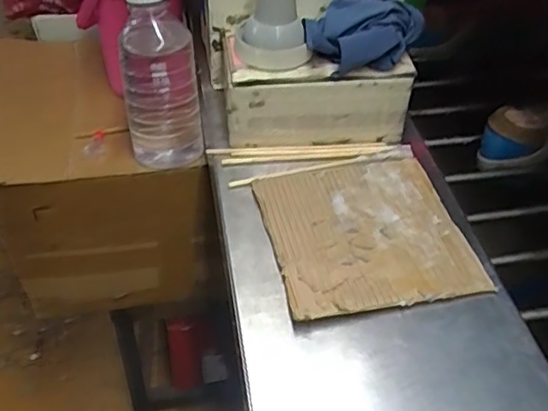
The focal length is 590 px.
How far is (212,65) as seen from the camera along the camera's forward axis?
0.714m

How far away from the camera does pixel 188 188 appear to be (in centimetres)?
77.1

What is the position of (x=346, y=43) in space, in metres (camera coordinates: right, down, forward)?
(0.072, -0.161, 0.586)

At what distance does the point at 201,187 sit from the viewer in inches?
30.41

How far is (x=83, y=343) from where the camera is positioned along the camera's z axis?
4.458 feet

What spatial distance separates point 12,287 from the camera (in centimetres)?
146.3

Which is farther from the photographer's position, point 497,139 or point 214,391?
point 214,391

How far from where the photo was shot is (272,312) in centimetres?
49.7

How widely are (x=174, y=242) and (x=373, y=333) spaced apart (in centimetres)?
42.9

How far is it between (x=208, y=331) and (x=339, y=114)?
59.7 centimetres

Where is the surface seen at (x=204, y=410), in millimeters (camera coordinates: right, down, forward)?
(-145, 430, 1234)

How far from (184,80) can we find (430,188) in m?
0.304

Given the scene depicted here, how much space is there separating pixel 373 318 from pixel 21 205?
48.8 centimetres

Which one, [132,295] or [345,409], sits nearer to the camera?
[345,409]

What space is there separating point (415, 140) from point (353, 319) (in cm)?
25.5

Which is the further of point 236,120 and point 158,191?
point 158,191

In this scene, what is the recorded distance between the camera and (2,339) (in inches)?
54.20

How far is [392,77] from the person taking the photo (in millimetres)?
612

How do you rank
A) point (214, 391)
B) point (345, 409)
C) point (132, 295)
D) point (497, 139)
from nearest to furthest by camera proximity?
point (345, 409) < point (497, 139) < point (132, 295) < point (214, 391)

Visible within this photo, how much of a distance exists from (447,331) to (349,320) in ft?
0.262

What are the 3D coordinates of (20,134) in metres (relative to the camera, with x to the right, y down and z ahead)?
(-0.337, -0.095, 0.776)

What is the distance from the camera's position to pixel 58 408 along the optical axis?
127.0 centimetres

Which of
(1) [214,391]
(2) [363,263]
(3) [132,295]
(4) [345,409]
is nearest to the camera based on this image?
(4) [345,409]
